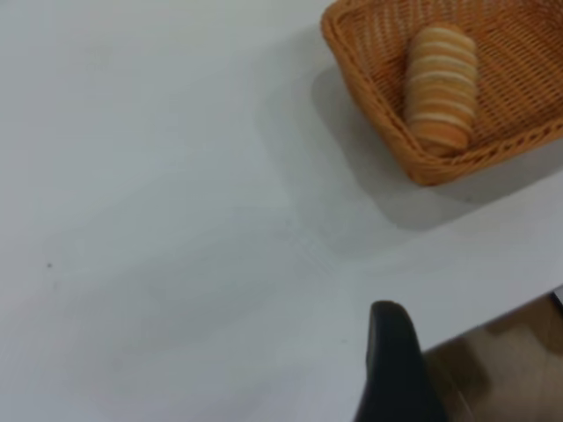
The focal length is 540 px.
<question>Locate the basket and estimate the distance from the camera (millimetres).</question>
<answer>(352, 71), 460 mm</answer>
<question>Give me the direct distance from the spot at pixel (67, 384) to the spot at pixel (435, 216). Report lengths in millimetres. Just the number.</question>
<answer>321</answer>
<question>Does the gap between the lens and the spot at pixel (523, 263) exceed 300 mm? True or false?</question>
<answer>True.</answer>
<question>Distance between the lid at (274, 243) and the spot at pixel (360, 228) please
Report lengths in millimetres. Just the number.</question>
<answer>Lid not visible.</answer>
